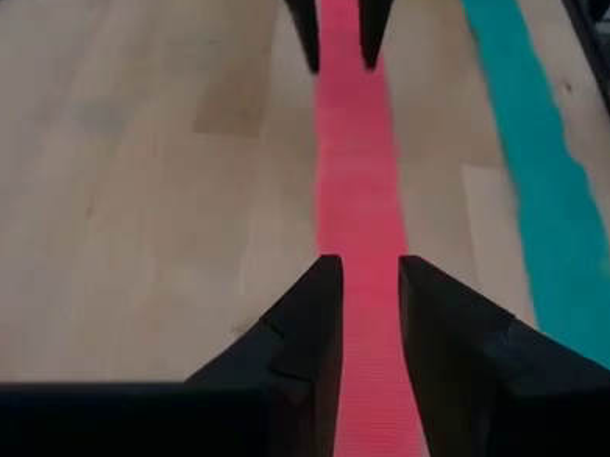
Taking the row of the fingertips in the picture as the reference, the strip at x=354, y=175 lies above it.
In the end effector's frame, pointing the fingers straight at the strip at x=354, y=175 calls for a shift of 8 mm to the right and 44 mm down.
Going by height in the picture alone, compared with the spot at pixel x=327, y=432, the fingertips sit higher.
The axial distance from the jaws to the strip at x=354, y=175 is 209 mm.
